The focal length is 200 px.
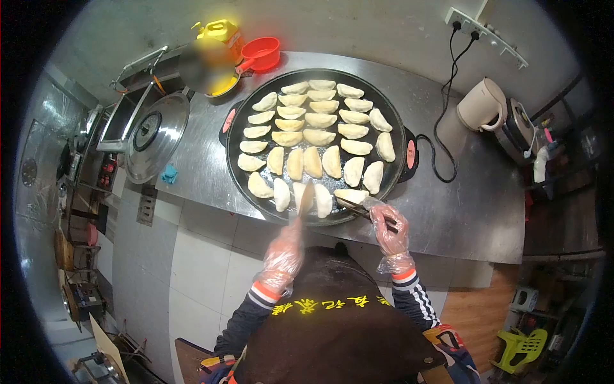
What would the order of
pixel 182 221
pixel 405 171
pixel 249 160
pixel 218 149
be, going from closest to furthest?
pixel 405 171
pixel 249 160
pixel 218 149
pixel 182 221

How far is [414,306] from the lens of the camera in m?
0.325

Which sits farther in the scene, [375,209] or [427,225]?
[427,225]

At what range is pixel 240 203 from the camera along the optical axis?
62.1 centimetres

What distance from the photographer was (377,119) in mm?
573

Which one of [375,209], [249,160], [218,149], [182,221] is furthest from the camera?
[182,221]

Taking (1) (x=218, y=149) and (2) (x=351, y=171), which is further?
(1) (x=218, y=149)

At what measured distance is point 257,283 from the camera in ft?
1.106

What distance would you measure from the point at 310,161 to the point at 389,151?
0.803 ft

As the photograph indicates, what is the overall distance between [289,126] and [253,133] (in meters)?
0.118

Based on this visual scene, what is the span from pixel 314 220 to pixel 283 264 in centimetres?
19.6

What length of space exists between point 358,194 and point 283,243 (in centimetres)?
26.0

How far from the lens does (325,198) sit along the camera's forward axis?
20.70 inches

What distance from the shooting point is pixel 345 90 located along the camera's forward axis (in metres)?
0.598

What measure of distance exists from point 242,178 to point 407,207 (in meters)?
0.529

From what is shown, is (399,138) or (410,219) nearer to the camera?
(399,138)

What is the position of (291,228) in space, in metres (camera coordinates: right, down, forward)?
(-0.042, 0.057, 0.399)

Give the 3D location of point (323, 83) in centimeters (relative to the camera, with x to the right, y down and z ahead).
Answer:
(4.2, -41.1, 59.8)

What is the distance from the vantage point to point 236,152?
1.862ft

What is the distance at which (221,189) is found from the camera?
0.633 metres

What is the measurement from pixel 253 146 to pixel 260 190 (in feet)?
0.475

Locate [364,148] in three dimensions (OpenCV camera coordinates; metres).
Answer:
(0.157, -0.158, 0.559)

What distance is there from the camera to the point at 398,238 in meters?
0.354
